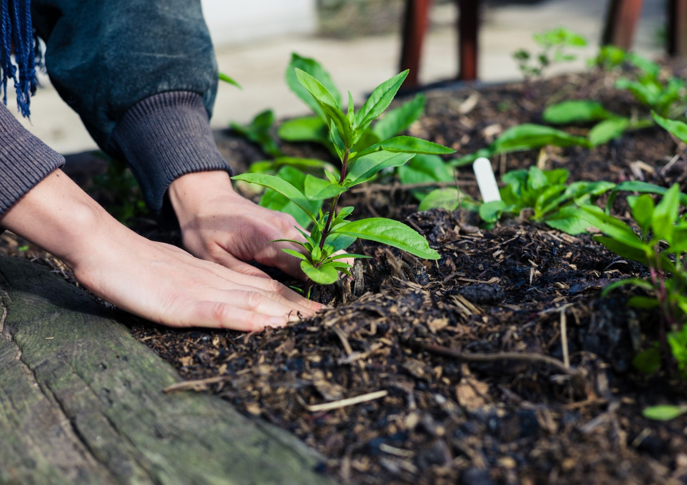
> Estimate the camera's range to the reddish plant stem @ (329, 217). Answer in mm. Answer in a sentence.
Seen from the camera, the reddish plant stem @ (329, 217) lies at a depth of 683 millimetres.
> What's the range from the camera to the twig @ (494, 357)? Answer in mm. Answer in a sentence.
The range from the camera to the twig @ (494, 357) is 603 millimetres.
> Can you tell how far the young seedling plant @ (348, 177) is from the camera? Answer in mm. Answer in a sentence.
The young seedling plant @ (348, 177) is at a depth of 676 millimetres.
> Does the surface at (129, 384) lie farther from the camera than the surface at (206, 229)?
no
> The surface at (271, 354) is how far from the camera? Answer in mm. Answer in a sentence.
From the viewpoint of this photo, the surface at (271, 354) is 645 millimetres away.
> Find the depth of the surface at (432, 315). Answer in mm. Answer in a sentence.
The surface at (432, 315) is at a depth of 652 millimetres.
